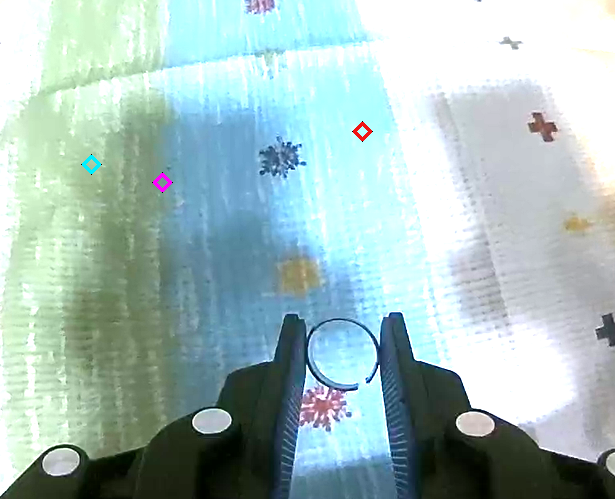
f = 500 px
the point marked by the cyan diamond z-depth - 22.9 cm
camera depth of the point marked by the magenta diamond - 22.9 cm
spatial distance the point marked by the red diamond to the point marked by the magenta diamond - 10.1 cm
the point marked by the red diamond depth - 23.9 cm
